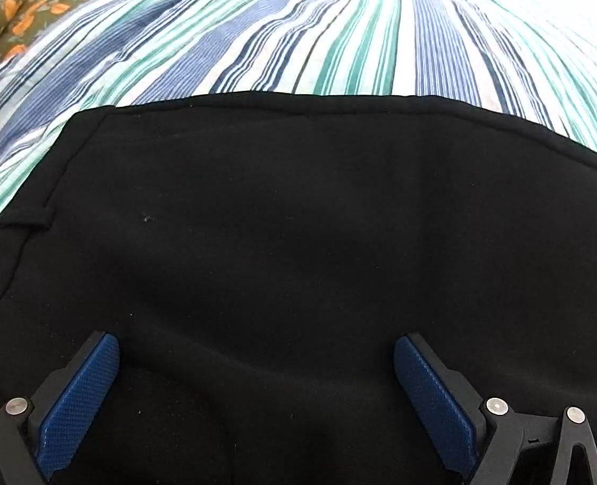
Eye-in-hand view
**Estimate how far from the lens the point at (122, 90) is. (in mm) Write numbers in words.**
two hundred thirty millimetres

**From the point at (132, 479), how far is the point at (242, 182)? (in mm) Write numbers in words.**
one hundred twenty-one millimetres

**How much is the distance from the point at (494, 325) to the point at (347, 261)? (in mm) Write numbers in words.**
fifty-eight millimetres

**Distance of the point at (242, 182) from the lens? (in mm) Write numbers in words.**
one hundred thirty-four millimetres

